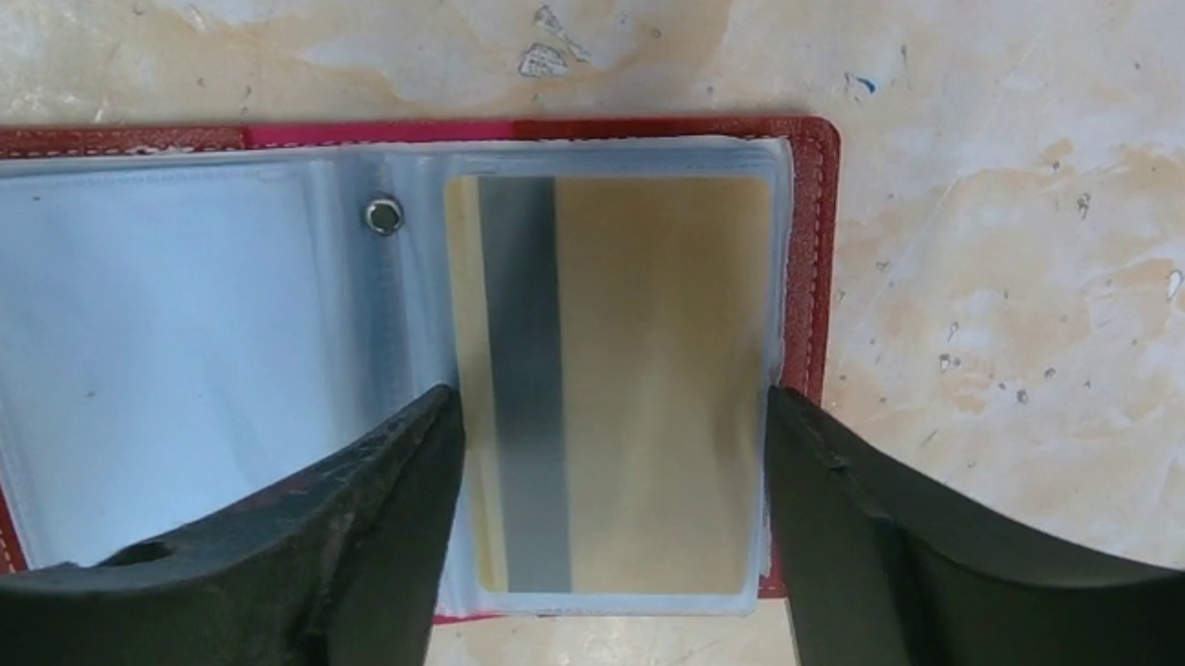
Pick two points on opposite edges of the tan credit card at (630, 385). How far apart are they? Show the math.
Actual size: about 5.6 cm
Edges: (461, 385), (761, 385)
Apparent size = 761 - 461 = 300 px
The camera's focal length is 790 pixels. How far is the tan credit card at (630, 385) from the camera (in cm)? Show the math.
Depth = focal length * actual size / apparent size = 790 * 5.6 / 300 = 14.7 cm
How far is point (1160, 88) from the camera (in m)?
0.153
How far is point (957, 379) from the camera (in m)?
0.167
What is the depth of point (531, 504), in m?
0.154
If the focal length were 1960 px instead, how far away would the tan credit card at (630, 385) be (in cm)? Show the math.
Depth = focal length * actual size / apparent size = 1960 * 5.6 / 300 = 36.6 cm
